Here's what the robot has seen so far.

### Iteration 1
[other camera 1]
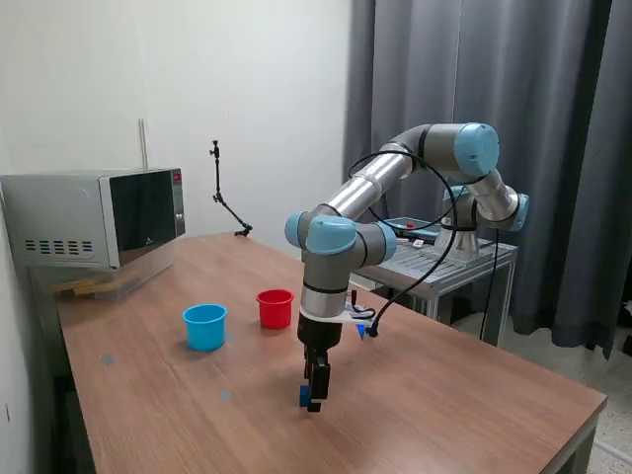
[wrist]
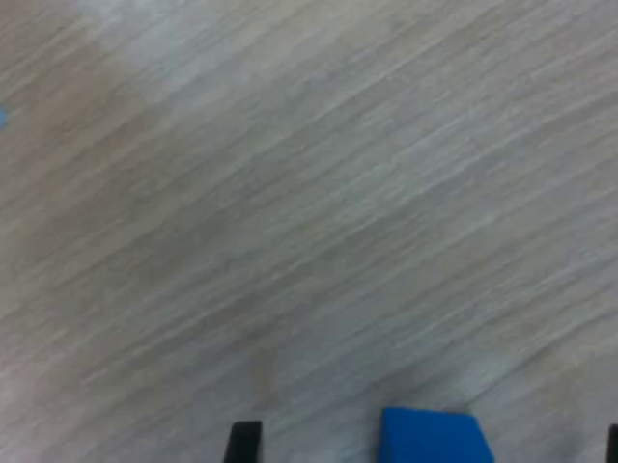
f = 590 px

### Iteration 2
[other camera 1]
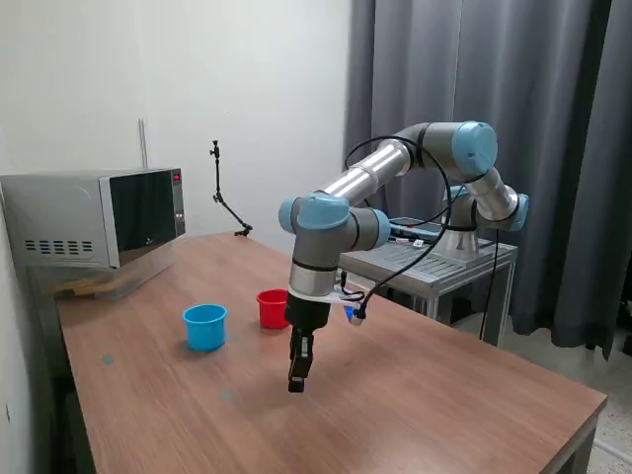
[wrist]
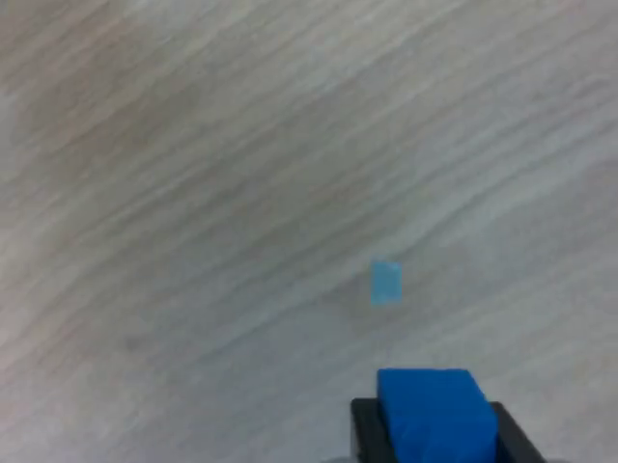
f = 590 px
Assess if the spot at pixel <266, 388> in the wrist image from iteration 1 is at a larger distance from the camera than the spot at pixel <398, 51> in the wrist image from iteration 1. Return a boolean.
True
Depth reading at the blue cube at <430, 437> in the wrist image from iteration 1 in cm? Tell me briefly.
Roughly 15.1 cm.
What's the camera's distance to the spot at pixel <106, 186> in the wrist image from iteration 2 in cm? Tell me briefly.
18.2 cm or so.
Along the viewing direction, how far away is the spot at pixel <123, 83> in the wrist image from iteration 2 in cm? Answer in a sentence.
I'd say 17.2 cm.
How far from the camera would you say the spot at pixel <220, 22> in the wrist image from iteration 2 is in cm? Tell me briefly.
Approximately 16.8 cm.
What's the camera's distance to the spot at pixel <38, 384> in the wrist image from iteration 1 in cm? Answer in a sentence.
It's roughly 16.3 cm from the lens.
